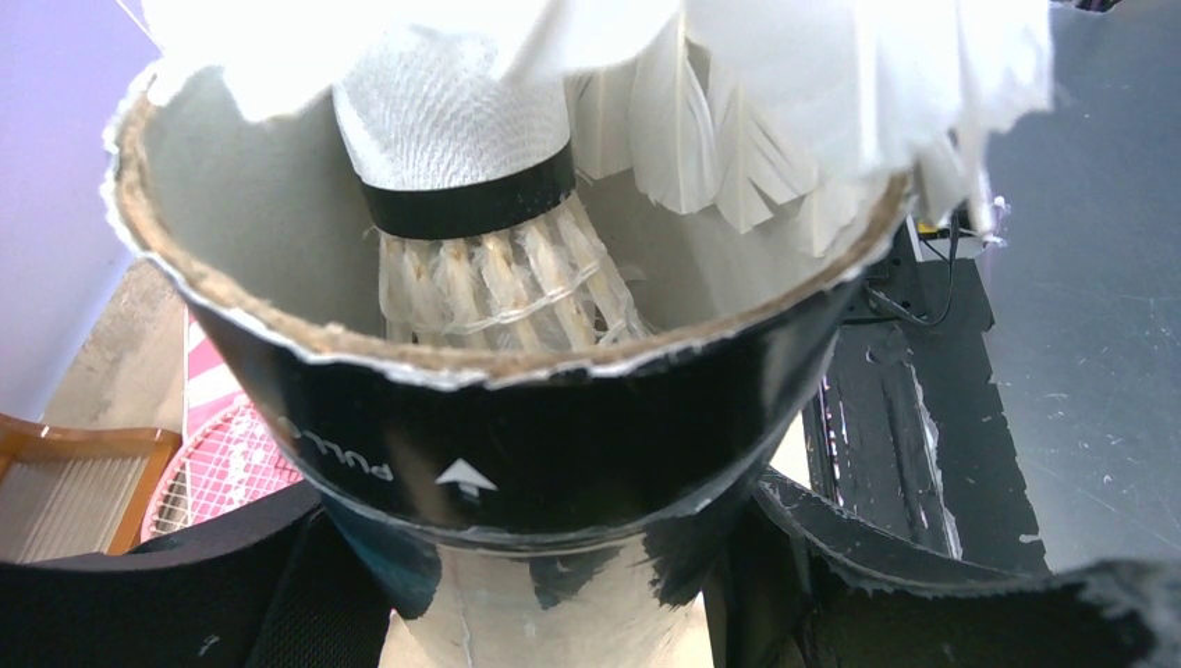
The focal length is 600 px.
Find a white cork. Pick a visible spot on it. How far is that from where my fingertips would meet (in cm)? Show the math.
Where the fingertips would meet: pixel (567, 441), depth: about 14.8 cm
White cork: pixel (444, 128), depth: about 7.8 cm
Ahead = object depth - fingertip depth = 7.8 - 14.8 = -7.0 cm
Right of the fingertips: about -1.2 cm
Down from the fingertips: about -5.3 cm
Distance = sqrt(ahead^2 + right^2 + down^2) = sqrt((-7.0)^2 + (-1.2)^2 + (-5.3)^2) = 8.9 cm
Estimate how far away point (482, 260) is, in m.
0.087
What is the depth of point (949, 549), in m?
0.360
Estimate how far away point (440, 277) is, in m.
0.088
